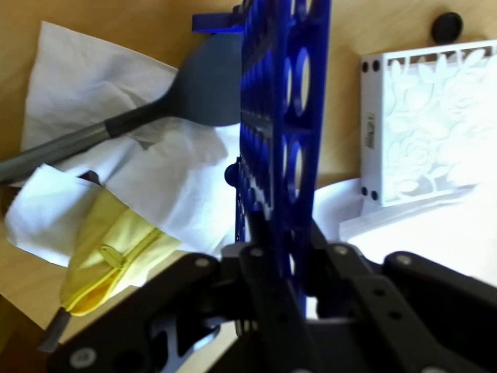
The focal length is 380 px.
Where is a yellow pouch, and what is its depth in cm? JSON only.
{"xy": [94, 259], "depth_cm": 34.7}
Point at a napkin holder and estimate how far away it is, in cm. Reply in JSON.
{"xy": [427, 125], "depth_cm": 40.1}
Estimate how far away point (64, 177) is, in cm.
34.6
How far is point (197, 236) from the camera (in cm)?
36.3
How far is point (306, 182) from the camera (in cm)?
12.6
